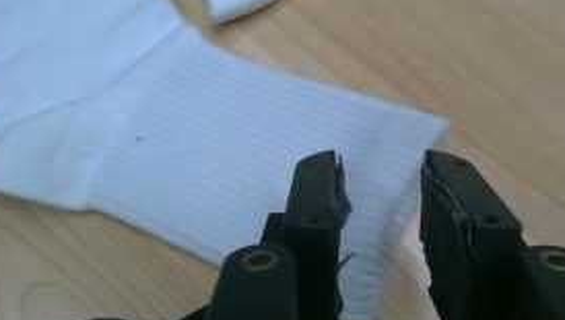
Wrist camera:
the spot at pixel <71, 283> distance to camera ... 6.0 in.
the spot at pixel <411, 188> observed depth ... 4.6 in.
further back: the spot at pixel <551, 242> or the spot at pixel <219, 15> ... The spot at pixel <219, 15>.
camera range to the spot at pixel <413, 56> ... 6.5 in.
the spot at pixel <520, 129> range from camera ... 5.7 in.
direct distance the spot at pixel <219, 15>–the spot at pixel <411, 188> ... 4.3 in.
